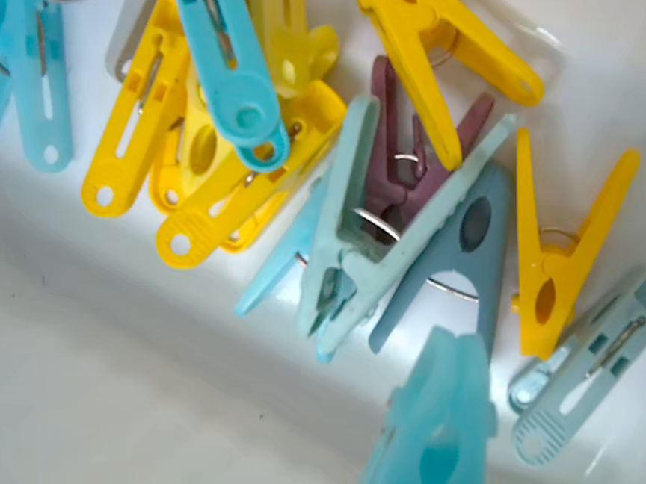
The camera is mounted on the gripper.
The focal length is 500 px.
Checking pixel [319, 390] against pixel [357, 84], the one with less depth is pixel [357, 84].
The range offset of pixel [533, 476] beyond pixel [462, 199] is 2 cm.
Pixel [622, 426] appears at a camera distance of 13 cm.
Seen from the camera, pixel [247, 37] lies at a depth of 11 cm.
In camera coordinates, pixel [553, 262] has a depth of 12 cm.
